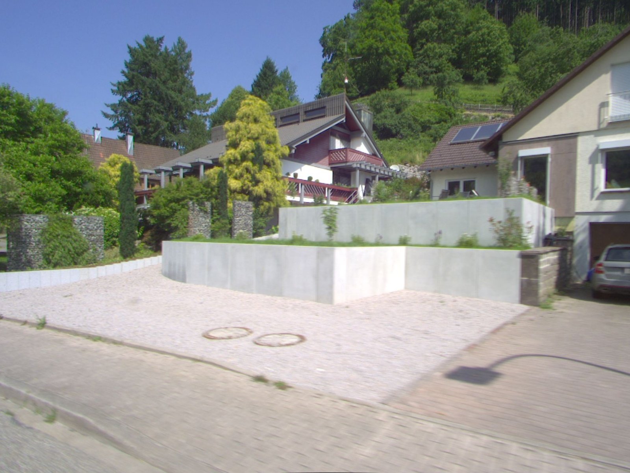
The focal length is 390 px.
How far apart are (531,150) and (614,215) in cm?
363

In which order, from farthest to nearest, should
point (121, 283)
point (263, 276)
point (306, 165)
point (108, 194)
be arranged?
point (306, 165), point (108, 194), point (121, 283), point (263, 276)

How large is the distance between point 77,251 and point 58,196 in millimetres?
8066

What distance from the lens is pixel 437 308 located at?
8119 millimetres

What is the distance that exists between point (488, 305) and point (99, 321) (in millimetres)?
7954

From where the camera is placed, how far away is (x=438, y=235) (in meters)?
11.8

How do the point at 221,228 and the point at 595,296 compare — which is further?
the point at 221,228

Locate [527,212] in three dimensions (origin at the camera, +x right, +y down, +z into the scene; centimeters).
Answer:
(595, -65, 1065)

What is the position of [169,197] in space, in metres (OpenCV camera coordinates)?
(-5.63, -1.45, 15.19)

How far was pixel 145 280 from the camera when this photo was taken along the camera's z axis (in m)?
11.8

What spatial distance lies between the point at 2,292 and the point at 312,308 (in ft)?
27.7

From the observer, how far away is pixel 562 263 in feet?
38.1

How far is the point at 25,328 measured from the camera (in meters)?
6.49

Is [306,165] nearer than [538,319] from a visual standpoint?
No

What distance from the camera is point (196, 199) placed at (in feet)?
52.1

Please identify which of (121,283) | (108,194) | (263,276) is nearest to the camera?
(263,276)

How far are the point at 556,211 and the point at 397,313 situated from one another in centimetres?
1051

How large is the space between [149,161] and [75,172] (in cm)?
2744

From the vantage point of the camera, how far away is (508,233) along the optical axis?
9.31m

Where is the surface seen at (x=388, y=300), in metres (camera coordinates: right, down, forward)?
(1.72, 1.44, 9.01)

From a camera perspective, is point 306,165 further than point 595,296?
Yes

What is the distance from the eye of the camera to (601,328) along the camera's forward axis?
6.55 metres

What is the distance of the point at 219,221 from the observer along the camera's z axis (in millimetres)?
16699
